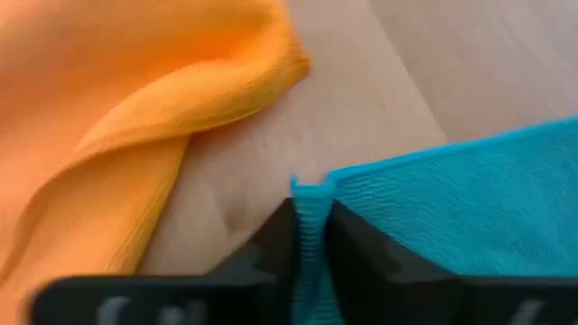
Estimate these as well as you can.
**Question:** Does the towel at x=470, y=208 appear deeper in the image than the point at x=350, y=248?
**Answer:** Yep.

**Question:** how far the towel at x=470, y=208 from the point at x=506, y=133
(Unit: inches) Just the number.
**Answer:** 1.3

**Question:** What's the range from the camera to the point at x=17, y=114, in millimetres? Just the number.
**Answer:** 100

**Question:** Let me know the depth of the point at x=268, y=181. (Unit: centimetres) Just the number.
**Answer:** 10.0

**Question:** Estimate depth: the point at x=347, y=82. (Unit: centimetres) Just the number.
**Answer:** 10.8

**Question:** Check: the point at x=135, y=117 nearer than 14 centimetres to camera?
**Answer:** Yep.

